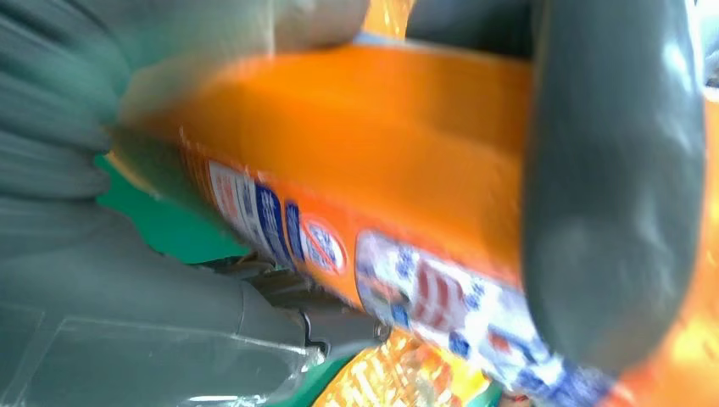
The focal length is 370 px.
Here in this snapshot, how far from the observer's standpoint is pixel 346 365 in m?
0.372

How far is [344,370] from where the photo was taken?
372 mm

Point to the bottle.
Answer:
[398, 169]
